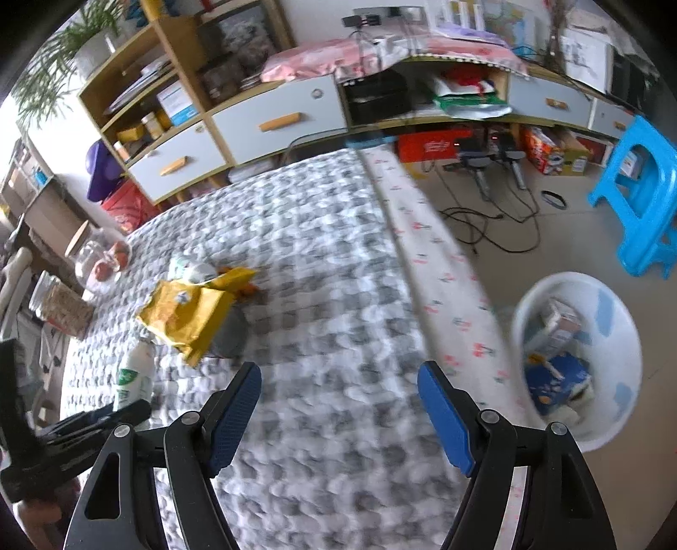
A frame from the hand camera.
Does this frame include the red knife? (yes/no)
No.

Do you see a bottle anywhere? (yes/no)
Yes.

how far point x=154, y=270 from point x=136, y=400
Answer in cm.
Just about 25 centimetres.

